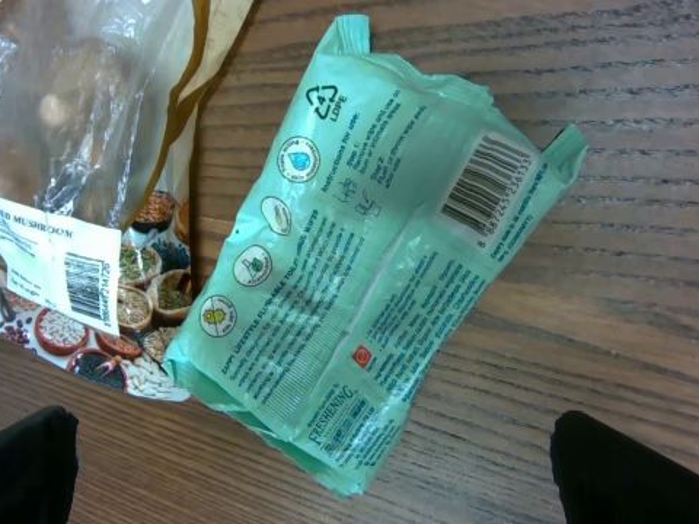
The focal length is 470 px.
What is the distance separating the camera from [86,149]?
0.462ft

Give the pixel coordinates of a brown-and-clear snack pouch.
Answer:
[56, 160]

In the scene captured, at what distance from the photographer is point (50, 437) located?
0.272 feet

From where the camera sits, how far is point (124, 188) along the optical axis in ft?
0.460

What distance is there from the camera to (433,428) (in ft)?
0.518

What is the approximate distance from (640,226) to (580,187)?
19 millimetres

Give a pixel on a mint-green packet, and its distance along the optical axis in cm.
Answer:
(360, 291), 13.5 cm

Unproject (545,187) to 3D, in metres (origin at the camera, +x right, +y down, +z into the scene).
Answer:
(0.048, -0.018, 0.118)

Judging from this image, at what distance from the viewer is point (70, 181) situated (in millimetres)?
142

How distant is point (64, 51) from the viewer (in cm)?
14.2

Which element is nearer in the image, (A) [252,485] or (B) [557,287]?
(B) [557,287]

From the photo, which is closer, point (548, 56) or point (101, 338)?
point (548, 56)

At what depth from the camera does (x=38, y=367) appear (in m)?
0.207

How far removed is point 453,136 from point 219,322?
3.40 inches

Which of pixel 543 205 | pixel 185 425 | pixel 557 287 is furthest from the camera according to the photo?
pixel 185 425

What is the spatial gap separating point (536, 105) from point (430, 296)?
0.062 metres

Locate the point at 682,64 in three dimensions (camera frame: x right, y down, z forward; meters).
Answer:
(0.085, -0.050, 0.123)

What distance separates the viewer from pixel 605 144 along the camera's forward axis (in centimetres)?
13.1

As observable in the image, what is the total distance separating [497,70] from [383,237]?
5.8 centimetres
